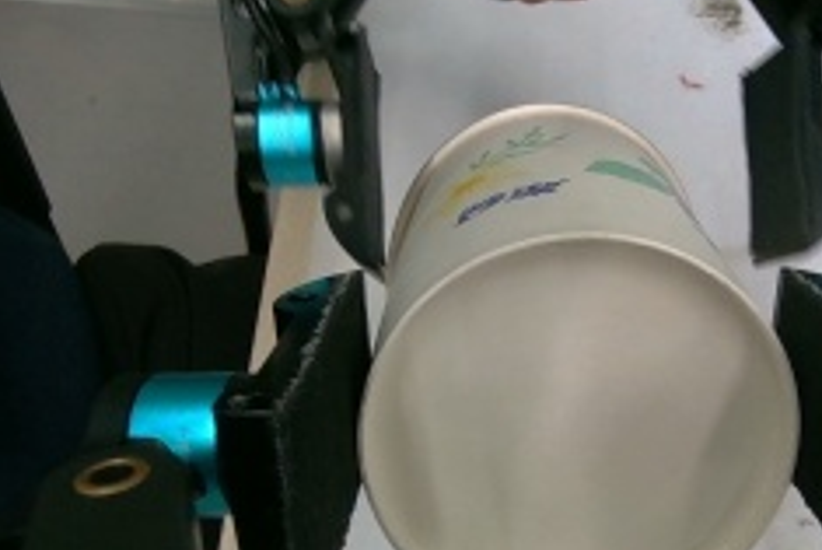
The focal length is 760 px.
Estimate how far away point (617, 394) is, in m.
0.09
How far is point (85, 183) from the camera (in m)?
1.09
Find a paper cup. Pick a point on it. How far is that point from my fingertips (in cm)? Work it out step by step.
Where the fingertips would meet: pixel (570, 414), depth ≈ 11.2 cm
Paper cup: pixel (578, 411), depth ≈ 8.6 cm
Ahead = object depth − fingertip depth = 8.6 − 11.2 = -2.6 cm
Right of the fingertips ≈ -0.1 cm
Down from the fingertips ≈ -0.2 cm
Distance = √(ahead² + right² + down²) = √((-2.6)² + (-0.1)² + (-0.2)²) = 2.6 cm
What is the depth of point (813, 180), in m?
0.14
